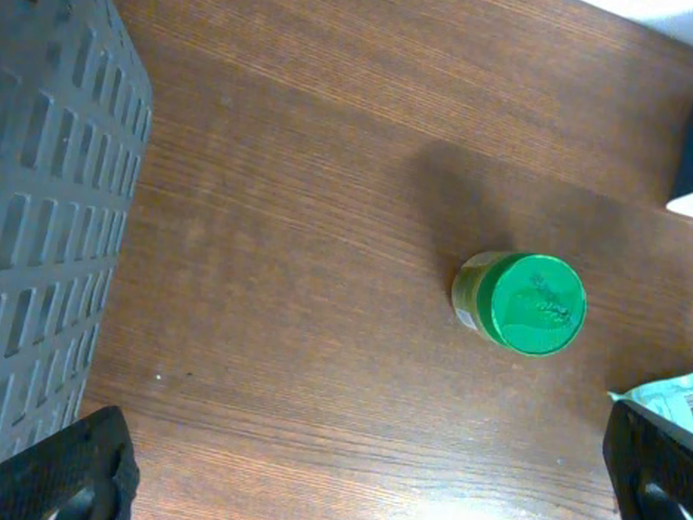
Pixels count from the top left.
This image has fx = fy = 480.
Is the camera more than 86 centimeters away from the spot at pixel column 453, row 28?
no
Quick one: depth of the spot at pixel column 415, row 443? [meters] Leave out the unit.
0.384
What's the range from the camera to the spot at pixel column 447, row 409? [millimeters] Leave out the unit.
386
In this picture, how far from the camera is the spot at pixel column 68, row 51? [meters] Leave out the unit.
0.190
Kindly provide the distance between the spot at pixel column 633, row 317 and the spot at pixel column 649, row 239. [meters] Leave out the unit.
0.069
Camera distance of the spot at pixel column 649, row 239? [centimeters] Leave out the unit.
40.0
